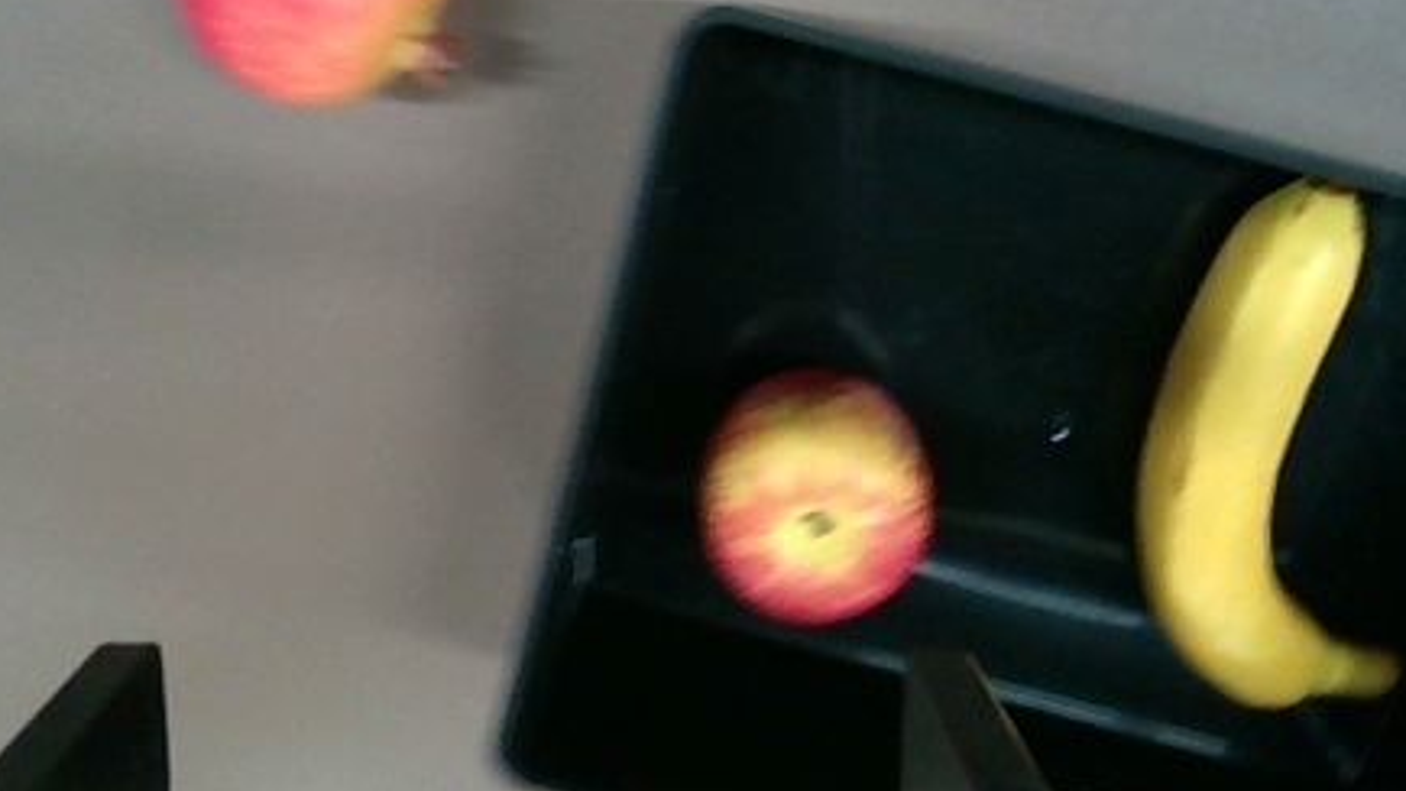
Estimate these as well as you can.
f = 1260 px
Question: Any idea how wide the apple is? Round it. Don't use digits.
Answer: seven centimetres

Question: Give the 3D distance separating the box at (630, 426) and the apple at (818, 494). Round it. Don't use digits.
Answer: nine centimetres

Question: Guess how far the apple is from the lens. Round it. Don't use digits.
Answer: thirty-eight centimetres

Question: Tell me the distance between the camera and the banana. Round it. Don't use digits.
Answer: thirty-eight centimetres

